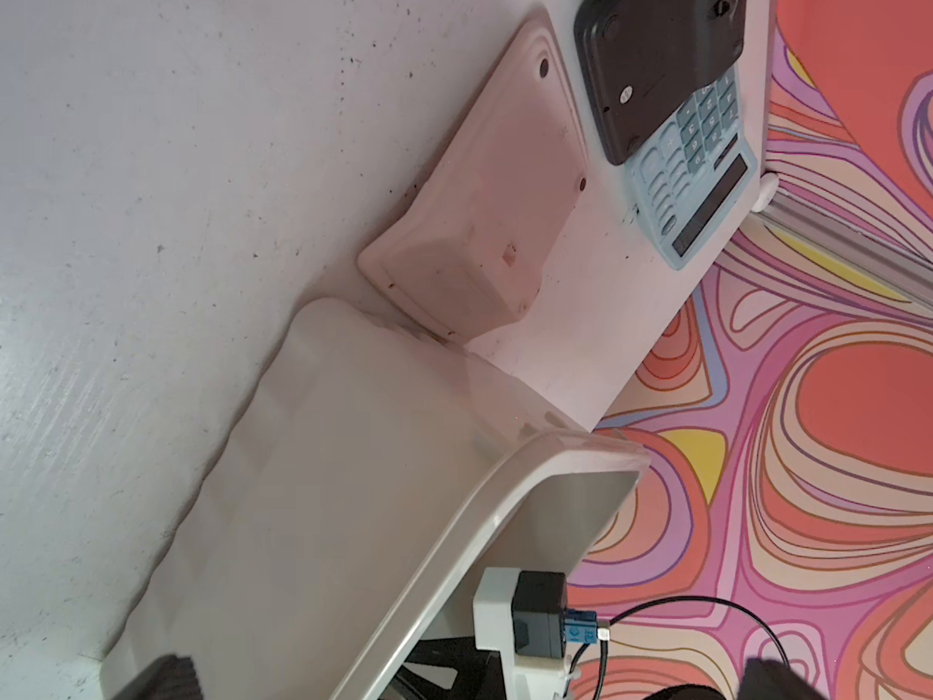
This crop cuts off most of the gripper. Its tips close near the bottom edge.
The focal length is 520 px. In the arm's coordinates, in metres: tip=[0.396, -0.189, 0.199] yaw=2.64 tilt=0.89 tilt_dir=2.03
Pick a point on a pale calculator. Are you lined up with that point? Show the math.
Pale calculator: pixel (473, 197)
Where the gripper would land if it went straight down: (104, 229)
Error right in the picture: about 0.137 m
Error up in the picture: about -0.039 m (as if seen from straight overhead; perspective puts the point's pixel above the landing spot)
Picture right, in the arm's axes = (cos(yaw), sin(yaw)) = (cos(2.64), sin(2.64)) = (-0.877, 0.481)
Picture up, in the arm's axes = (-sin(yaw), cos(yaw)) = (-0.481, -0.877)
Move = error right * picture right + error up * picture up = 0.137 * (-0.877, 0.481) + (-0.039) * (-0.481, -0.877) = (-0.101, 0.100) m
Goal = tip + move = (0.396, -0.189) + (-0.101, 0.100) = (0.295, -0.089) m
Distance to move = sqrt((-0.101)^2 + 0.100^2) = 0.142 m
Lined up (within 0.02 m)? 0.142 >= 0.02, so no
